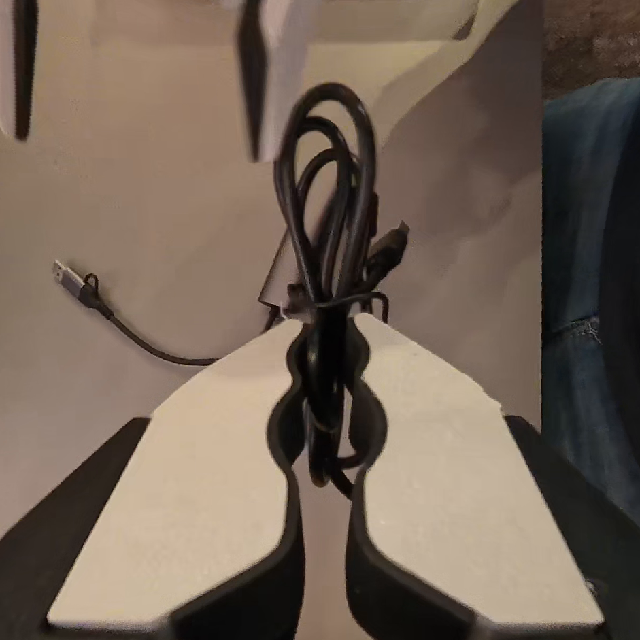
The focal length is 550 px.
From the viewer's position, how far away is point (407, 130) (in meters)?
0.406

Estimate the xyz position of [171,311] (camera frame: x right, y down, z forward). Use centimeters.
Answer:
(-10.6, -0.3, 39.9)

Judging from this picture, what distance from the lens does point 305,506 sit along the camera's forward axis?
1.171 ft

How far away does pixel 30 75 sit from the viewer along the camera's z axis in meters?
0.111

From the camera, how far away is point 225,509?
2.94 inches

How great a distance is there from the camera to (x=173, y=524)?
0.073 meters

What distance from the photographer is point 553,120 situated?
46.8cm

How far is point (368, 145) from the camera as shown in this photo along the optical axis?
0.140m

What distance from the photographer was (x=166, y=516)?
7.4 centimetres

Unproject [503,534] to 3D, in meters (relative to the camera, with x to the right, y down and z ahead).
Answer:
(0.025, 0.029, 0.070)

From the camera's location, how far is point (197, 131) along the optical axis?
0.426 m
